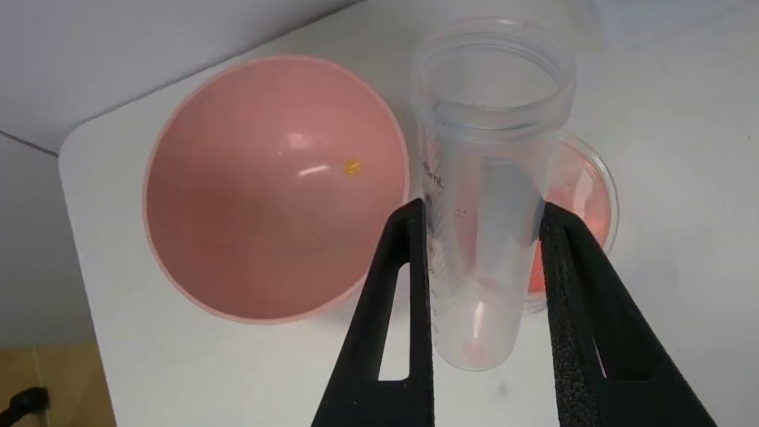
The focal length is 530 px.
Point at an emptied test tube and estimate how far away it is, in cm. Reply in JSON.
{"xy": [482, 202], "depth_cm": 11.3}
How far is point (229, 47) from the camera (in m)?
0.37
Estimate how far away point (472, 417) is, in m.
0.32
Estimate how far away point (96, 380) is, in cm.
118.0
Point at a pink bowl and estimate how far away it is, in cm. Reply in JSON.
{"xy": [277, 186], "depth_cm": 34.8}
